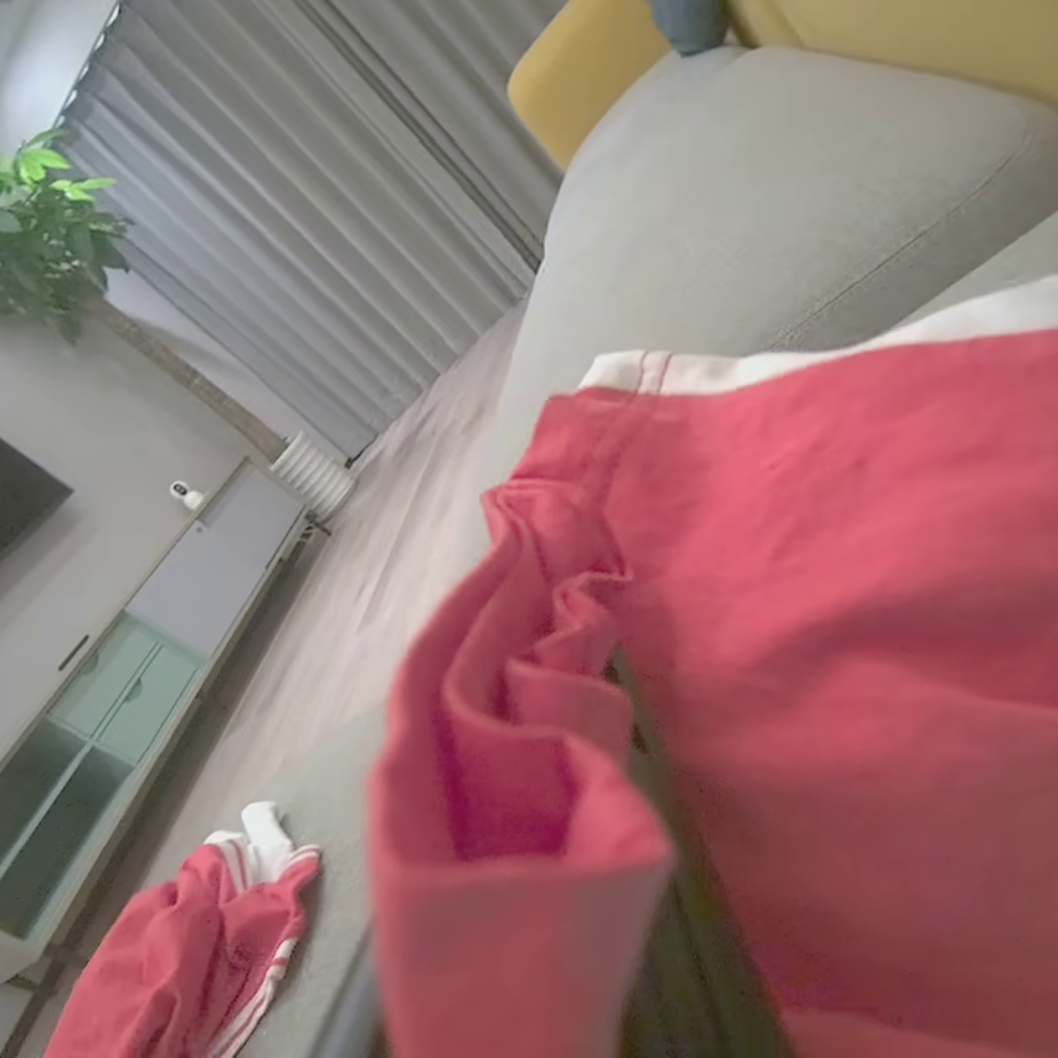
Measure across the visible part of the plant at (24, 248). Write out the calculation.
True size ≈ 68.6 cm
Endpoints: (22, 315), (28, 140)
Size in pixels = √((28 - 22)² + (315 - 140)²) = 175 px
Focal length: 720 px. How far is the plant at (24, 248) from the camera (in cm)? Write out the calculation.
Depth = focal length × true size / size in pixels = 720 × 68.6 / 175 = 282.2 cm
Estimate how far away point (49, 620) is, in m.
2.471
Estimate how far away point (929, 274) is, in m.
0.443
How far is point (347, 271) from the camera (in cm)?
356.1
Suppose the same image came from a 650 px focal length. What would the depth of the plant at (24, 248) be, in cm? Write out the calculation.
Depth = focal length × true size / size in pixels = 650 × 68.6 / 175 = 254.8 cm
